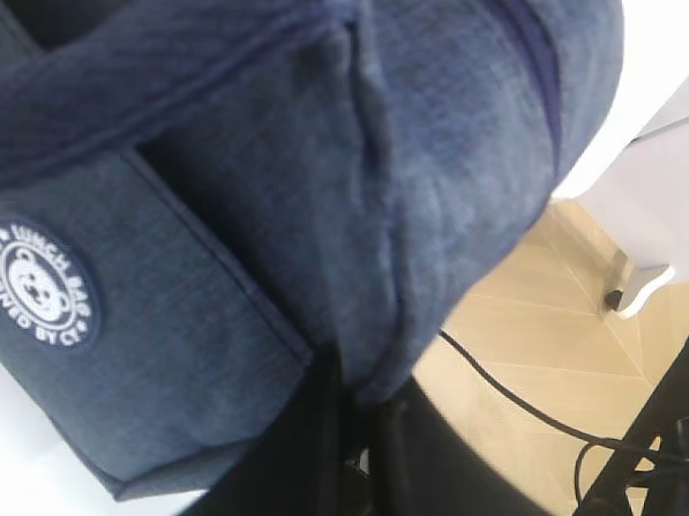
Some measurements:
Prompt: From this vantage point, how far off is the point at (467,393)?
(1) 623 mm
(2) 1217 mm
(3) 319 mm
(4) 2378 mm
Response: (2) 1217 mm

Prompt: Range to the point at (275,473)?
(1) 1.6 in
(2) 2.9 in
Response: (2) 2.9 in

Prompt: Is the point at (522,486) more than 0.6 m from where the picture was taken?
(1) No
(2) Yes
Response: (2) Yes

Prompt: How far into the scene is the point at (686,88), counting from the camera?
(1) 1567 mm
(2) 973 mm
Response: (2) 973 mm

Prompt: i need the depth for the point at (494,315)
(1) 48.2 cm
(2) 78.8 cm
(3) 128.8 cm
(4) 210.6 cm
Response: (3) 128.8 cm

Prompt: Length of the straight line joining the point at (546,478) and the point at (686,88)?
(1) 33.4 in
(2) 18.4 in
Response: (1) 33.4 in

